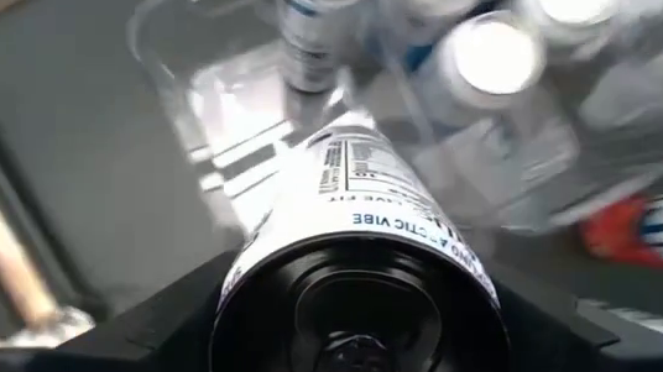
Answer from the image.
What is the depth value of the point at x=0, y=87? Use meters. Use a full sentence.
Looking through the camera, the point at x=0, y=87 is about 0.350 m away.
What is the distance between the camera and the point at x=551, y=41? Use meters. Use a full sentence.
The image puts the point at x=551, y=41 at a depth of 0.281 m.
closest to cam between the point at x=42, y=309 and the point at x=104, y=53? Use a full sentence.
For the point at x=42, y=309 versus the point at x=104, y=53, closer to the camera is the point at x=42, y=309.
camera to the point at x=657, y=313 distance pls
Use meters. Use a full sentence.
From where the picture was taken, the point at x=657, y=313 is about 0.399 m away.
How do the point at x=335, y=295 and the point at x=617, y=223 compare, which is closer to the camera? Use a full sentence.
Out of the point at x=335, y=295 and the point at x=617, y=223, closest to the camera is the point at x=335, y=295.
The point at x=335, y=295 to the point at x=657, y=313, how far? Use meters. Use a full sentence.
The actual distance between the point at x=335, y=295 and the point at x=657, y=313 is close to 0.473 m.
